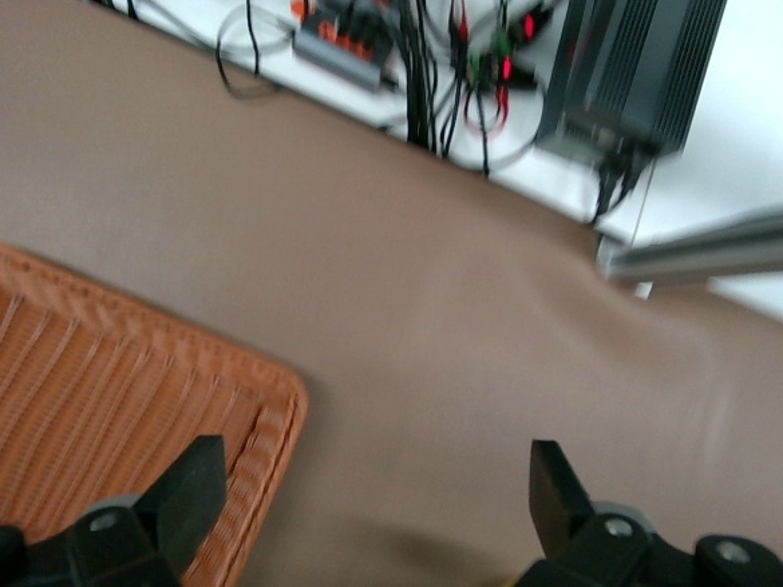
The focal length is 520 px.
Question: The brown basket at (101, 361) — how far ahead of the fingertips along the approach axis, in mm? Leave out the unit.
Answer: 290

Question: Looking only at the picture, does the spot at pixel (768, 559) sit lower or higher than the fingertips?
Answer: lower

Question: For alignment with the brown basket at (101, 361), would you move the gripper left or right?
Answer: left

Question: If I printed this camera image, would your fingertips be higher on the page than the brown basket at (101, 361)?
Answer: no

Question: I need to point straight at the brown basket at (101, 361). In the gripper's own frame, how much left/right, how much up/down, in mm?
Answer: 266 left and 43 down

